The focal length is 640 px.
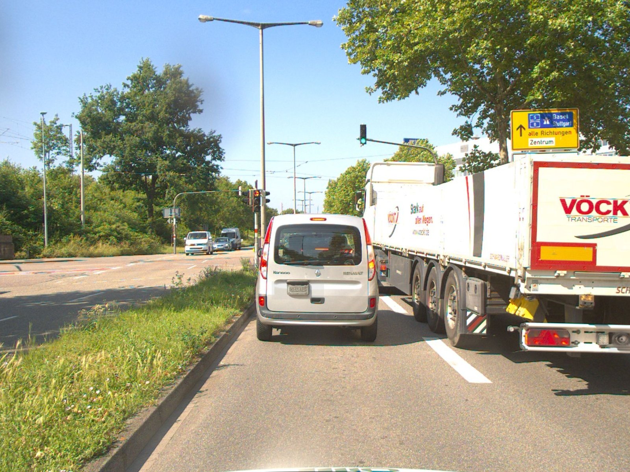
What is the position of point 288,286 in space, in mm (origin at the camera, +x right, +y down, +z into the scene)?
(-365, 669, 8763)

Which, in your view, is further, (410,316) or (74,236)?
(74,236)

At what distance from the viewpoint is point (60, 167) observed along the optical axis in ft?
193

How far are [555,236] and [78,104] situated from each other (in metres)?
74.5

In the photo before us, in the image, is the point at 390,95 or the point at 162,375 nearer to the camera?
the point at 162,375

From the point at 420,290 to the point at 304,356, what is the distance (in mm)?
4027

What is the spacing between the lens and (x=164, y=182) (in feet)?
256

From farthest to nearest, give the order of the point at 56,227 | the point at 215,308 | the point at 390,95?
1. the point at 56,227
2. the point at 390,95
3. the point at 215,308

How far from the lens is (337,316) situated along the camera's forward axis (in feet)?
28.3

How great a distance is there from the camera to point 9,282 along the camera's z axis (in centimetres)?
2518

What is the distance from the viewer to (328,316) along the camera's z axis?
864 centimetres

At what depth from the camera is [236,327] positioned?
9.63 m

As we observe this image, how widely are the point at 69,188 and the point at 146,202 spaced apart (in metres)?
11.4

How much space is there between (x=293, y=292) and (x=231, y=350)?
1.14 m

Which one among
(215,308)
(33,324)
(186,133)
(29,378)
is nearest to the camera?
(29,378)

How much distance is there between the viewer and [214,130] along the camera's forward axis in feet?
255

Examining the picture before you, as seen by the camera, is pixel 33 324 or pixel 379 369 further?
pixel 33 324

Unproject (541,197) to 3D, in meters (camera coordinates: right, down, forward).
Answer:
(2.09, -0.33, 5.84)

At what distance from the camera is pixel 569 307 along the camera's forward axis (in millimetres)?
8915

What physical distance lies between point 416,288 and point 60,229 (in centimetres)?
4379

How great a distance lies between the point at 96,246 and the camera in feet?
166

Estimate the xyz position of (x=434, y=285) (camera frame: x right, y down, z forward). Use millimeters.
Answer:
(1960, 771, 10453)

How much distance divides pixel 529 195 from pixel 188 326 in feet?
14.9
